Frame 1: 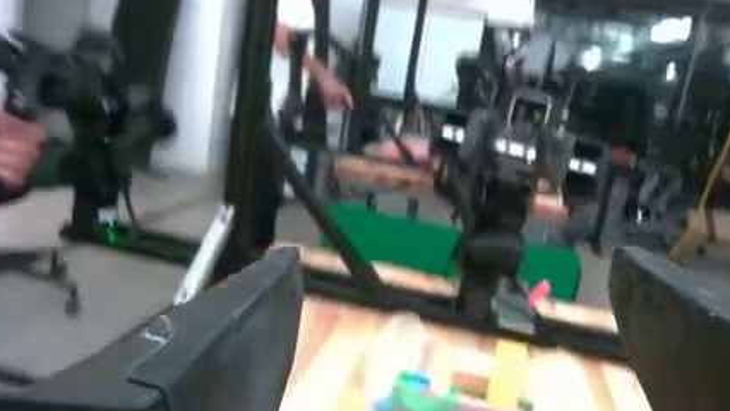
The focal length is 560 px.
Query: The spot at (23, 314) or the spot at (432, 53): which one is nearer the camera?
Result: spot at (23, 314)
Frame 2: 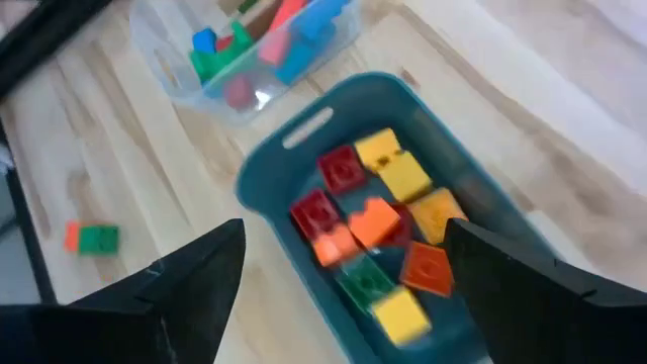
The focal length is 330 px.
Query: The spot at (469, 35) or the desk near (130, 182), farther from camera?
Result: desk near (130, 182)
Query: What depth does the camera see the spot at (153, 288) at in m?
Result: 0.06
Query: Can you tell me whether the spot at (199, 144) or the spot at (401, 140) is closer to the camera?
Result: spot at (401, 140)
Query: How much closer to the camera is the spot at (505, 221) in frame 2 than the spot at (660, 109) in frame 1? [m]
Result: 3.37
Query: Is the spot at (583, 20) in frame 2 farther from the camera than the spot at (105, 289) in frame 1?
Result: No.
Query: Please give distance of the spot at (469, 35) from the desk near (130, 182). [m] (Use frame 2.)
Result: 0.39
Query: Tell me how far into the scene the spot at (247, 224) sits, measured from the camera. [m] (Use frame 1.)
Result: 0.83
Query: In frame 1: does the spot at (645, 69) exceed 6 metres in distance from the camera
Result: No.
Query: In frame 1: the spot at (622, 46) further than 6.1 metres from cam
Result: No.
